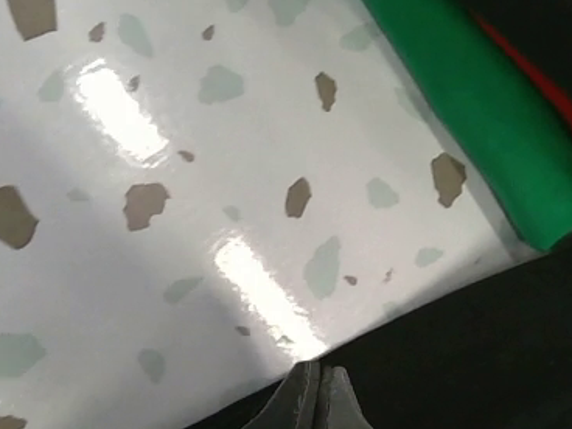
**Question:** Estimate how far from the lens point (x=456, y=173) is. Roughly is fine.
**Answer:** 23 cm

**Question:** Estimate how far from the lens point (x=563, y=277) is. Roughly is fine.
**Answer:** 24 cm

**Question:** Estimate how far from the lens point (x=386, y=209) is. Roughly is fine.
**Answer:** 22 cm

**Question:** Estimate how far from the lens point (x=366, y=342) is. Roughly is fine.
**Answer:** 22 cm

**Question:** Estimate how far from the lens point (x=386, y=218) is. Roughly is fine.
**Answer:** 22 cm

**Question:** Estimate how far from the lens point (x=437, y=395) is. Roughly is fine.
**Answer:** 23 cm

